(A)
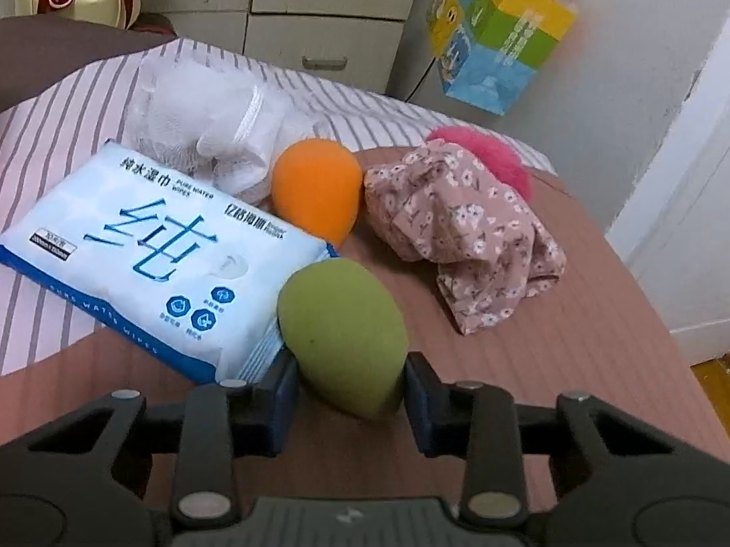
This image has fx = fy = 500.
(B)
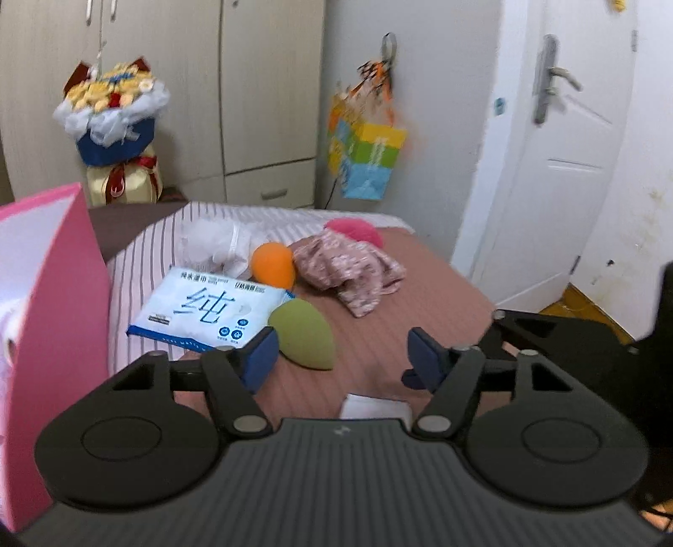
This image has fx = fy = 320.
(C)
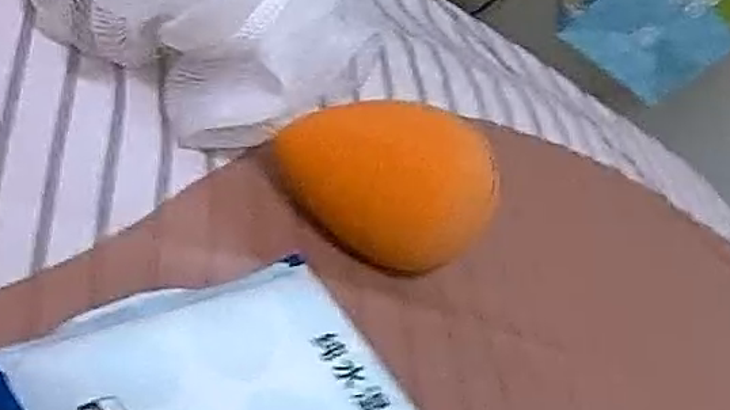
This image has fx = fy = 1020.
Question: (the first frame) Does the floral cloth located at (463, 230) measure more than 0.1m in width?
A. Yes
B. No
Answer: B

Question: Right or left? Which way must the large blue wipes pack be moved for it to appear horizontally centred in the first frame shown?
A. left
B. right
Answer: B

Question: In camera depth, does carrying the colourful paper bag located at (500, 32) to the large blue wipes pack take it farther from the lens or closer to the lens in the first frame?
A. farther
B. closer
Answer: B

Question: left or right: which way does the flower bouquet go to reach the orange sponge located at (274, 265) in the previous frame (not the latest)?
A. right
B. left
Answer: A

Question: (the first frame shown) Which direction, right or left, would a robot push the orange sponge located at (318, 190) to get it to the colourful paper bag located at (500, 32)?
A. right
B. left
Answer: A

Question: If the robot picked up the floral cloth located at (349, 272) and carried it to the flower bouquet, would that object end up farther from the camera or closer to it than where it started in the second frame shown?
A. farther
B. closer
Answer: A

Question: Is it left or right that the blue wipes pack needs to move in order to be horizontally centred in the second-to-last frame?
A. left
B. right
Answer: B

